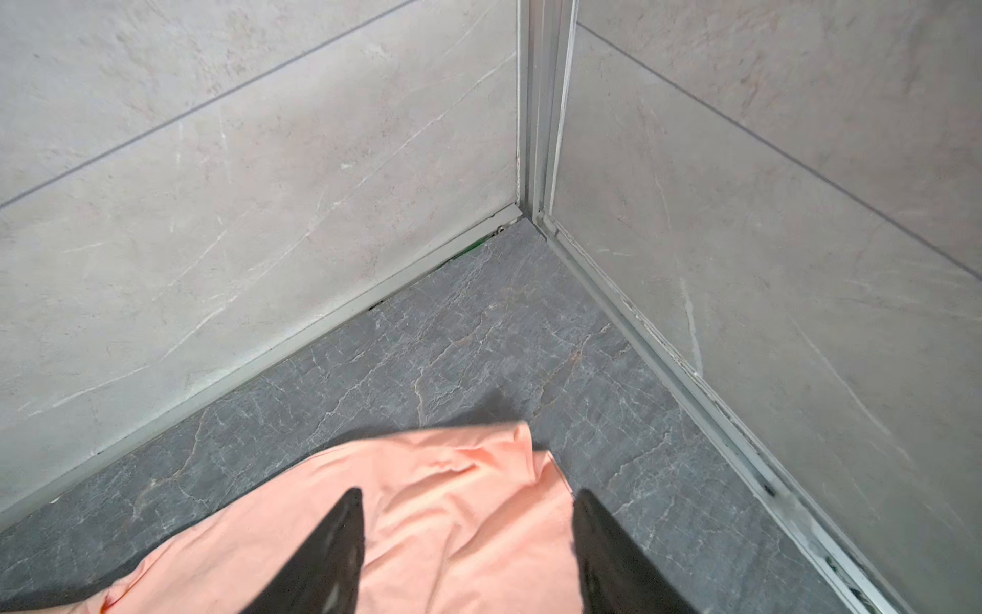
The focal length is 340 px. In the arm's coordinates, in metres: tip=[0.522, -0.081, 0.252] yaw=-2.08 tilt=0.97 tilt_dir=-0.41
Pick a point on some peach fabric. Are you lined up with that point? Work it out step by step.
Peach fabric: at (468, 500)
Spot straight below the gripper: (500, 505)
Offset right in the image ≈ -0.029 m
Offset up in the image ≈ 0.005 m
Image right, in the arm's axes = (cos(yaw), sin(yaw)) = (cos(-2.08), sin(-2.08)) = (-0.487, -0.873)
Image up, in the arm's axes = (-sin(yaw), cos(yaw)) = (0.873, -0.487)
Move = offset right × image right + offset up × image up = -0.029 × (-0.487, -0.873) + 0.005 × (0.873, -0.487) = (0.018, 0.023) m
New position = tip + move = (0.522, -0.081) + (0.018, 0.023) = (0.540, -0.058) m
Distance to move = √(0.018² + 0.023²) = 0.029 m
Lined up (within 0.02 m)? 0.029 ≥ 0.02, so no
